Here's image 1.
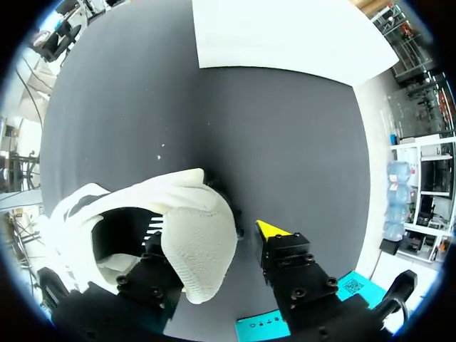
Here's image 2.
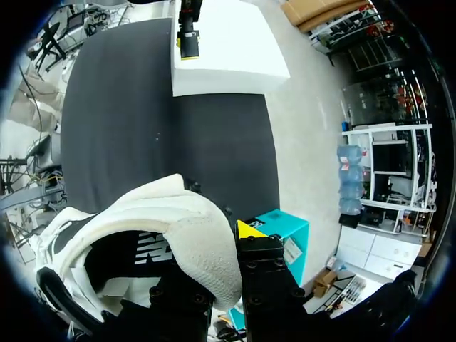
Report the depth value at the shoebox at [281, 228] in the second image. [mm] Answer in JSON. {"result_mm": 367}
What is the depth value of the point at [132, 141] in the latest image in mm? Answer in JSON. {"result_mm": 336}
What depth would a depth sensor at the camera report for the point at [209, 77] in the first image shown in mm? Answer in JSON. {"result_mm": 169}
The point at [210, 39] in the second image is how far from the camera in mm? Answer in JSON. {"result_mm": 259}
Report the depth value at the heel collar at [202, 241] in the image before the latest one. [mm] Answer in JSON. {"result_mm": 71}
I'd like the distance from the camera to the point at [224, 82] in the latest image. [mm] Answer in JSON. {"result_mm": 347}
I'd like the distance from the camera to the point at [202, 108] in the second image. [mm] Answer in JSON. {"result_mm": 404}
